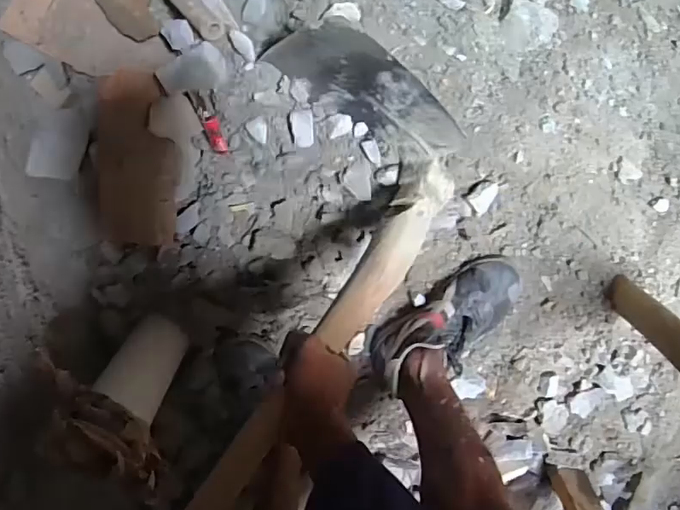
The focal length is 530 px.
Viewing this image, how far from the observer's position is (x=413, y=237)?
600 millimetres

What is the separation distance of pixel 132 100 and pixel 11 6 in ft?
0.770

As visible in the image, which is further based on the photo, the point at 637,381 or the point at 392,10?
the point at 637,381

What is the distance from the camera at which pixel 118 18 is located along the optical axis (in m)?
0.559

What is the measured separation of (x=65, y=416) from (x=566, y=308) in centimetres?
71.6

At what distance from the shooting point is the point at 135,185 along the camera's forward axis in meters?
0.704

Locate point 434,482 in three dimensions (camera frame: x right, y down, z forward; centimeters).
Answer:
(12.3, 25.7, 57.4)

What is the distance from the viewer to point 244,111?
61.7cm

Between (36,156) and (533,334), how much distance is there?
78.9 centimetres

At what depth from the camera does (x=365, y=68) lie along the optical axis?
0.561 metres

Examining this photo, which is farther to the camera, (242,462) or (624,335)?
(624,335)

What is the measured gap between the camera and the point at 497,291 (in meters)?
0.768

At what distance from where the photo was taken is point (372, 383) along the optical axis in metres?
0.868

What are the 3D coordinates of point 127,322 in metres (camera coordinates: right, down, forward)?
(-0.334, 0.104, 0.778)

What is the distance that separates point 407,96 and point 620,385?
2.129ft

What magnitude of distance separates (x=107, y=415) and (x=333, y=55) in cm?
45.9

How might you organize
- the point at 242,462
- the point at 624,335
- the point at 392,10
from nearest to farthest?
the point at 242,462
the point at 392,10
the point at 624,335

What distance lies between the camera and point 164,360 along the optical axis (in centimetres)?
67.0

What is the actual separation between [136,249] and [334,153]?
1.152 ft

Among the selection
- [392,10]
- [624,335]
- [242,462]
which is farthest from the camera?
[624,335]

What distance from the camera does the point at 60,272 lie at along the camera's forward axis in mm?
708

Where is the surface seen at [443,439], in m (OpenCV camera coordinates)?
(0.136, 0.217, 0.611)
